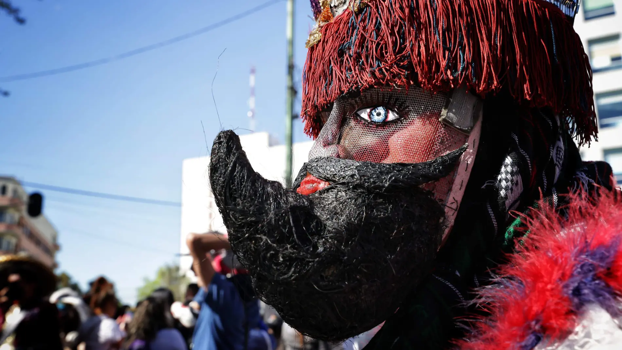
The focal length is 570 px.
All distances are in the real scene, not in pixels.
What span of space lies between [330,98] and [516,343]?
0.74m

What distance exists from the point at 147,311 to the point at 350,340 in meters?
3.06

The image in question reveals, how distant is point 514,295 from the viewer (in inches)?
44.1

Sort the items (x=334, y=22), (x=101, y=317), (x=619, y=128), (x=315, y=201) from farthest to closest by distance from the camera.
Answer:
1. (x=619, y=128)
2. (x=101, y=317)
3. (x=334, y=22)
4. (x=315, y=201)

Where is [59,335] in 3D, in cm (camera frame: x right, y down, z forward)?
(-180, 115, 408)

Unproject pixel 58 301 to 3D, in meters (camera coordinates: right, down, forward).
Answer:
(-2.78, 1.39, 6.29)

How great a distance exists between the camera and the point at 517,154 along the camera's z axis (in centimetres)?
139

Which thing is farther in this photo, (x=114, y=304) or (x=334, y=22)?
(x=114, y=304)

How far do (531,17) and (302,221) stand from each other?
77 cm

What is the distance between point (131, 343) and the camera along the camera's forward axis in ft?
14.0

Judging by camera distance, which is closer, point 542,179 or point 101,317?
point 542,179

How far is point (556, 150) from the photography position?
1.48m

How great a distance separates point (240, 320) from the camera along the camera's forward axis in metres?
3.49

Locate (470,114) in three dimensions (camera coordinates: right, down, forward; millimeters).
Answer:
(390, -149, 1396)

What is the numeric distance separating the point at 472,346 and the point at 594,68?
12870mm

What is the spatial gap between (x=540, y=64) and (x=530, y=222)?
15.0 inches

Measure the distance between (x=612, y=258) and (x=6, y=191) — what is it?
3184 centimetres

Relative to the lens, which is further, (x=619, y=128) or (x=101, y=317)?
(x=619, y=128)

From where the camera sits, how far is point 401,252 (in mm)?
1197

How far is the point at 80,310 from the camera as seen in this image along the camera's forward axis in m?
6.11

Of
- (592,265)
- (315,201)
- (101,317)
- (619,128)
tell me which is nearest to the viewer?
(592,265)

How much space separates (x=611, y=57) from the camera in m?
12.4

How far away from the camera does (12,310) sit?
167 inches
